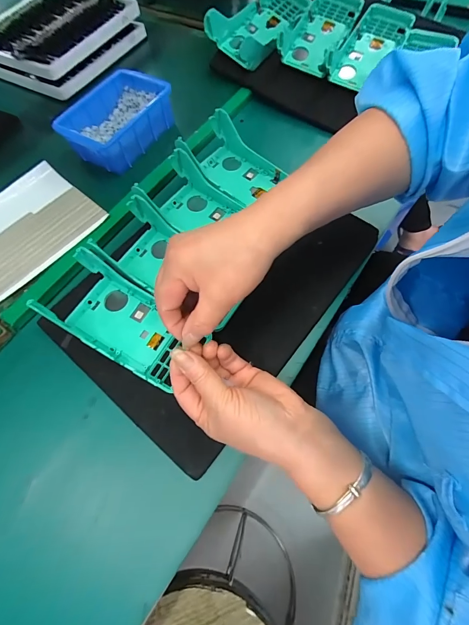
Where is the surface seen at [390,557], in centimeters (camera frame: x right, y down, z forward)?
(11.2, 17.4, 22.2)

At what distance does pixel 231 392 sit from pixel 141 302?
0.17 meters

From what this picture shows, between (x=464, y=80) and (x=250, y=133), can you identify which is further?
(x=250, y=133)

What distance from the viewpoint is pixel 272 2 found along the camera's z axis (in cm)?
48.1

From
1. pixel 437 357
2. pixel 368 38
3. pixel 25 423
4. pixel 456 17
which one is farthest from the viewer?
pixel 456 17

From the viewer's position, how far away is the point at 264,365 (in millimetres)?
324

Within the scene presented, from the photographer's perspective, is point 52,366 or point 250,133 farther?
point 250,133

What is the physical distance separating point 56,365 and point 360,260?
0.39 meters

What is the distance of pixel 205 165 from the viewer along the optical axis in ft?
1.39

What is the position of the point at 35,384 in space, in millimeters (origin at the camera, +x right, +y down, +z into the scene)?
(-236, 85, 378)

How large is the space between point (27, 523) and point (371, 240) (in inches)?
20.03

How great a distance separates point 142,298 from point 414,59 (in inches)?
13.02

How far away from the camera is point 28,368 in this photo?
374mm

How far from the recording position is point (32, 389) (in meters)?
0.38

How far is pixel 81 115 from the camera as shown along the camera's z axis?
43.0 centimetres

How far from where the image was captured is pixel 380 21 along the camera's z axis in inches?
18.12

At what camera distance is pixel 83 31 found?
0.50 meters

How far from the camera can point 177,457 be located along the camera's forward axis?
29.5 centimetres

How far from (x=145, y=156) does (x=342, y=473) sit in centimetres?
45.7

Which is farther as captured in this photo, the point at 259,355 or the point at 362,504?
the point at 259,355

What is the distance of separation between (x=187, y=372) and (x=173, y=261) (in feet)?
0.31

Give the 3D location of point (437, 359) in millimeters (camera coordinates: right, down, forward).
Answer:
(107, 25, 159)

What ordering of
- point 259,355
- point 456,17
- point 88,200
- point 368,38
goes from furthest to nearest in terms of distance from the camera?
point 456,17 > point 368,38 > point 88,200 > point 259,355
